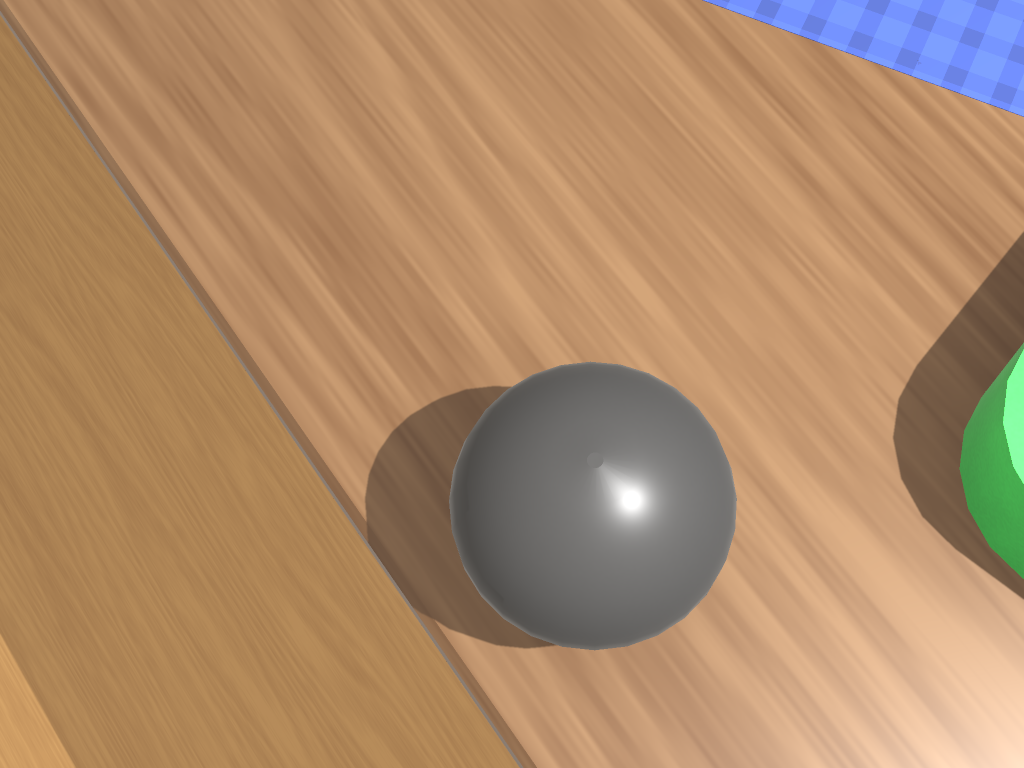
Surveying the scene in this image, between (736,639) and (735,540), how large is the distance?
0.063 ft

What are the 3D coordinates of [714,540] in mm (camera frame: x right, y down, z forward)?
(33, 26, 210)

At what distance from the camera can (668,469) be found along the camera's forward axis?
20.5cm

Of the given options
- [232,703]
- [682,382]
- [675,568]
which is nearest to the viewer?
[675,568]

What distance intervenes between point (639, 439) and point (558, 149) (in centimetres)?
9.8

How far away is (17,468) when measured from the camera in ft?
3.171

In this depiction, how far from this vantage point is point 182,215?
0.279m

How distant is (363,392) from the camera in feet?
0.861

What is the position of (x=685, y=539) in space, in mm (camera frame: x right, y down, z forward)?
(28, 25, 205)

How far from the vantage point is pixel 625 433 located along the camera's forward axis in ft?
0.672

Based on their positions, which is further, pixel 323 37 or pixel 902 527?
pixel 323 37

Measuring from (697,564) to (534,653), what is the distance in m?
0.047

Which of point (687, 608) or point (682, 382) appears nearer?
point (687, 608)

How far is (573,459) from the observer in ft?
0.666

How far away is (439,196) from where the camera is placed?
27.9 cm

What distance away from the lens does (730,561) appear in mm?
247

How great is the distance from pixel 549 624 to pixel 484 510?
0.072 ft
